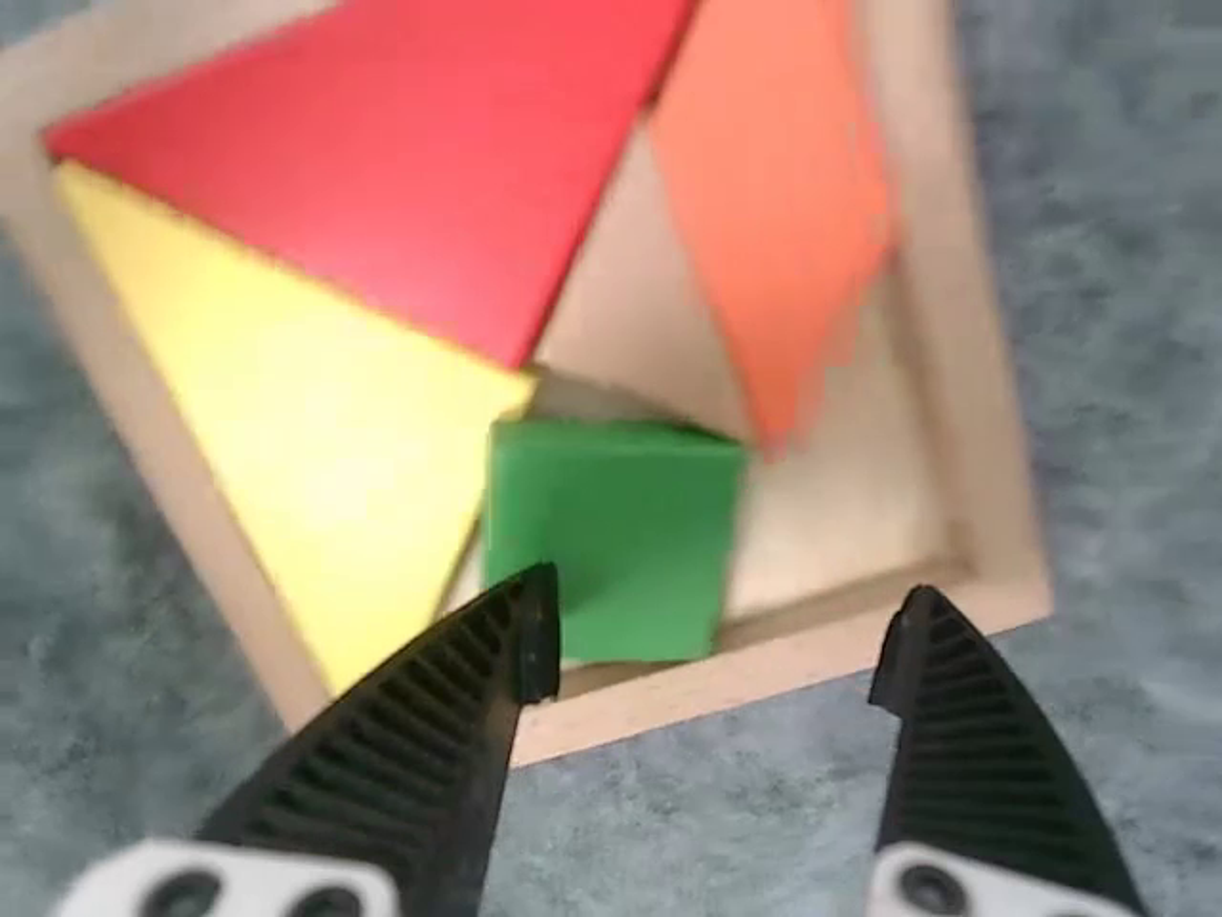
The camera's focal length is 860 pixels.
Q: Please work out how wide the green square at (611, 537) is.
A: 36 millimetres
